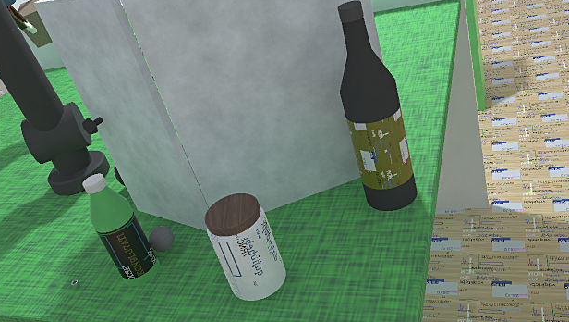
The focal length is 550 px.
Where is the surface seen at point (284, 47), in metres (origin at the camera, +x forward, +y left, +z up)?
(0.767, 0.001, 0.160)

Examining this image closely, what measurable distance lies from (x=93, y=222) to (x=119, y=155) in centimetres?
17.9

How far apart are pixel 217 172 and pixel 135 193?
0.21m

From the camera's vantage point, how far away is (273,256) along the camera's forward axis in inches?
27.88

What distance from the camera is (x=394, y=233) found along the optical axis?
2.498ft

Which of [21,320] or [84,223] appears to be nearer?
[21,320]

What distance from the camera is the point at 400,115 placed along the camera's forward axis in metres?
0.75

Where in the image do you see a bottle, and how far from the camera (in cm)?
(120, 232), 77.1 cm

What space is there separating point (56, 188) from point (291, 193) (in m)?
0.54

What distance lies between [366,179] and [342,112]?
11.3 cm

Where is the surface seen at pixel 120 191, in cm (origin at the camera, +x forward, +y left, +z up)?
(108.3, 32.8, -6.0)

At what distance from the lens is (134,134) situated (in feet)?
2.76

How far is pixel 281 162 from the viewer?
852 mm

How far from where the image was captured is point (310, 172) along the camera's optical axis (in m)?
0.87

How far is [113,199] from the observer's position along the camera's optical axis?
0.76 m

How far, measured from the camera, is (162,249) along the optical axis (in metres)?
0.85
